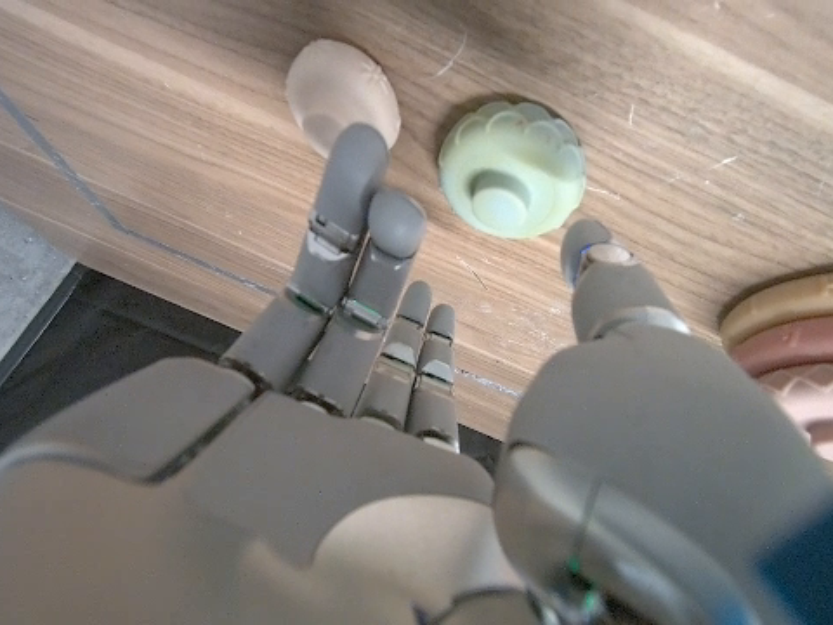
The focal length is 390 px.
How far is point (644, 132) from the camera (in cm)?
14.7
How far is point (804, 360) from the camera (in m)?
0.166
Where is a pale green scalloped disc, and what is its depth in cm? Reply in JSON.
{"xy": [511, 169], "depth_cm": 15.7}
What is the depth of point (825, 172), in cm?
13.6
